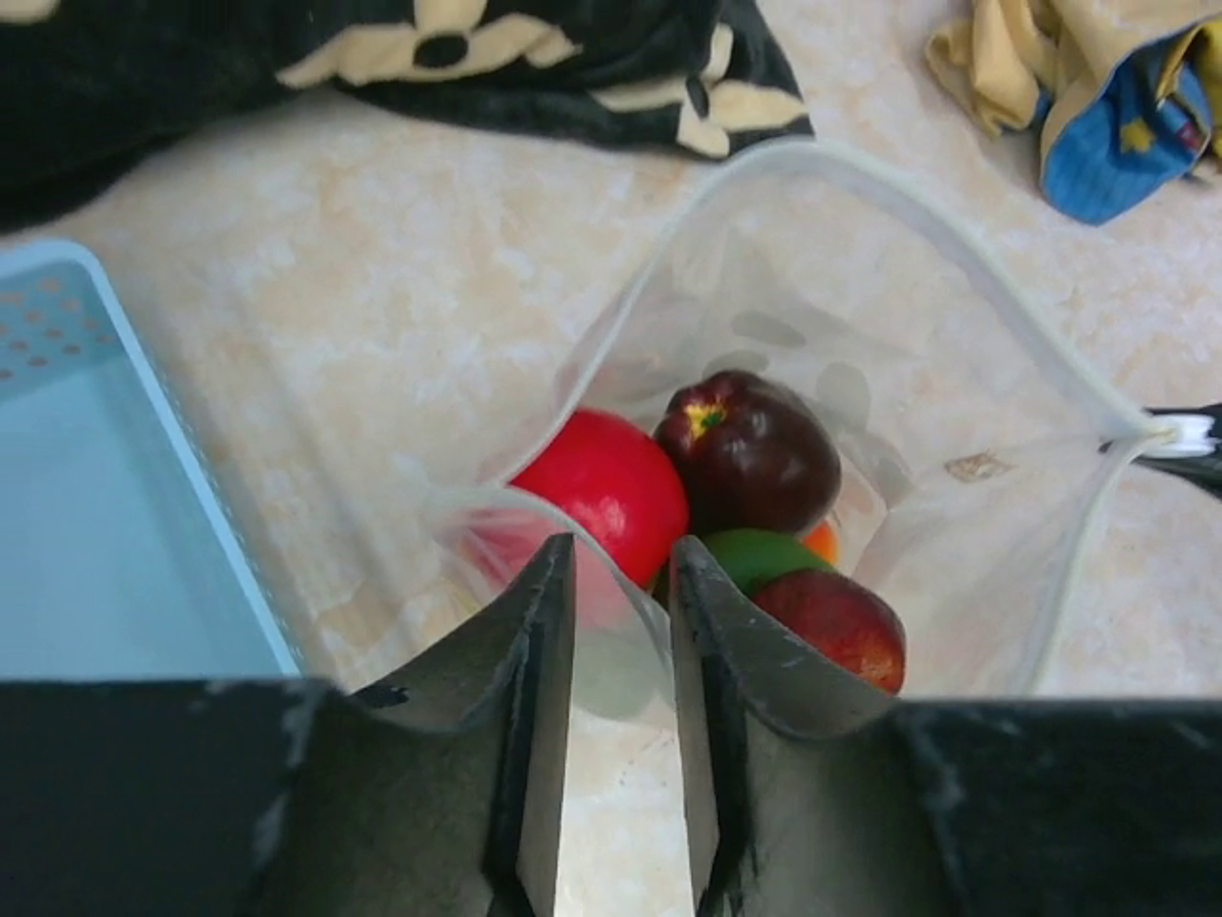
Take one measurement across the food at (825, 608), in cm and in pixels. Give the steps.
Real size ~ 4.2 cm
Endpoints: (777, 577), (905, 661)
Size in the image = sqrt((905 - 777)**2 + (661 - 577)**2) = 153 px
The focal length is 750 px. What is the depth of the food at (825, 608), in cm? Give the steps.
Distance = focal length * real size / size in the image = 750 * 4.2 / 153 = 20.6 cm
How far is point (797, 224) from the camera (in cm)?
20.1
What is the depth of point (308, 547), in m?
0.367
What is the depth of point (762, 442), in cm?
27.4
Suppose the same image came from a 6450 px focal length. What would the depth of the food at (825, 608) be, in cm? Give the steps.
Distance = focal length * real size / size in the image = 6450 * 4.2 / 153 = 177.1 cm
